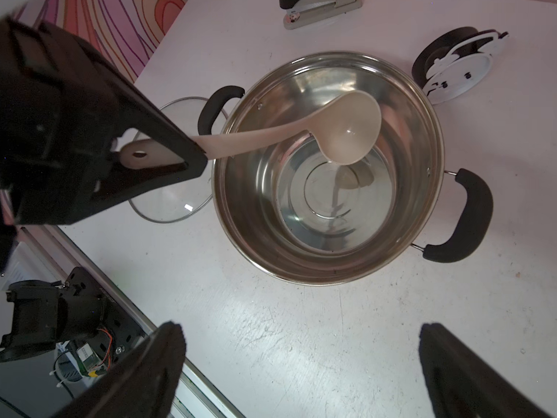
Prompt: As seen by the hand camera, should the hand move up or down to line up on the black-and-white round holder at (455, 61)?
Response: Up.

Prompt: Could you work out how far sideways the hand has to go to line up with the steel pot at (319, 221) (cm)?
Response: 1.8 cm right.

Prompt: If the end effector travels 50 cm straight along where it's pointed, does it stop short of the black-and-white round holder at (455, 61)? Reply YES or NO.
Response: NO.

Prompt: side-to-side offset of the black-and-white round holder at (455, 61) from fingertips
Use cm.
Response: 17.9 cm right.

